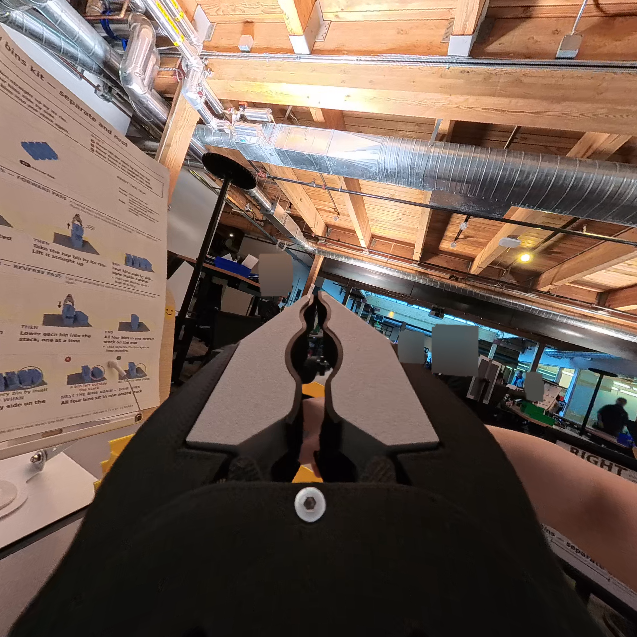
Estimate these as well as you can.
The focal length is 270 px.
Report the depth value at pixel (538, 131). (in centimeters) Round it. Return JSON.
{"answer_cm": 254}
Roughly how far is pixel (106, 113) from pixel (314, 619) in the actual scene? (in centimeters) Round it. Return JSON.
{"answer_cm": 469}
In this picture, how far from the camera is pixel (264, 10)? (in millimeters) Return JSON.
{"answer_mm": 2326}
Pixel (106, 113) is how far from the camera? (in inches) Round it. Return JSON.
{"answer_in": 124}
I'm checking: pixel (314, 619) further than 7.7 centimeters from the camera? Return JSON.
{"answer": false}
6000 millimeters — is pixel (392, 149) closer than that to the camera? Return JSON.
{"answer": true}
